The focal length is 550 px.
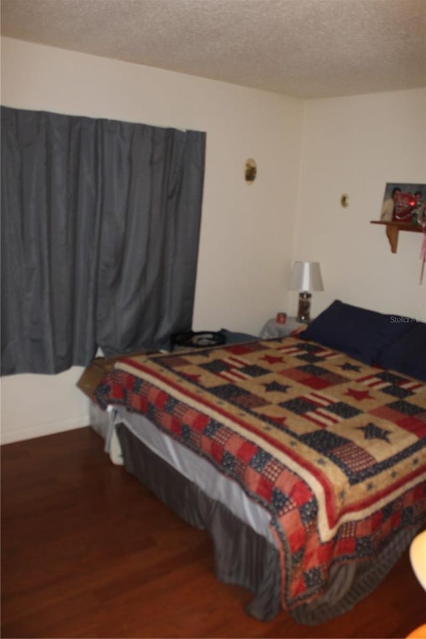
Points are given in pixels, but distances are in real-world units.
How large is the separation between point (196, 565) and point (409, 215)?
8.20ft

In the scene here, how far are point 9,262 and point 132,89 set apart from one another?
1318 mm

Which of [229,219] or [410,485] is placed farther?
[229,219]

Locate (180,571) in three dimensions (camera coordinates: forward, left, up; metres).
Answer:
(2.38, 0.14, -1.10)

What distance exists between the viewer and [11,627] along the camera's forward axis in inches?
79.7

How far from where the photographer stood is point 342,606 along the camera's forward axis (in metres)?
2.20

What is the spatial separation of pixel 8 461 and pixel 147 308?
131cm

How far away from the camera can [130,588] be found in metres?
2.25

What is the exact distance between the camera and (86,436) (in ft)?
11.7

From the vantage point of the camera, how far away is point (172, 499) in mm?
2750

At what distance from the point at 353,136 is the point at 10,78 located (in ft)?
7.73

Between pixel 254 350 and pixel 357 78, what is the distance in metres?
1.78

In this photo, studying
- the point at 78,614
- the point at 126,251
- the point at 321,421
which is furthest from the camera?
the point at 126,251

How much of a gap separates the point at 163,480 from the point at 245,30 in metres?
2.19

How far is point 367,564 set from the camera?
228 cm

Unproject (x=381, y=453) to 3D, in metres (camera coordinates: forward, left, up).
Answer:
(2.24, -0.69, -0.55)

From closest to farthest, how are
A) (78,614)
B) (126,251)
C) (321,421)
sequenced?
(78,614) → (321,421) → (126,251)

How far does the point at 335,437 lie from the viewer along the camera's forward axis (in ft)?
7.59

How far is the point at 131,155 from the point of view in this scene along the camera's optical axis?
3.44 m

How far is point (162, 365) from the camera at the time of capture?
3.05 m

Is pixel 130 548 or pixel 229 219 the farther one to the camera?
pixel 229 219

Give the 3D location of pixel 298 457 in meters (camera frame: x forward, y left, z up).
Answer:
(2.12, -0.33, -0.54)

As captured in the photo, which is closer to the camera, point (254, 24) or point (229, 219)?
point (254, 24)
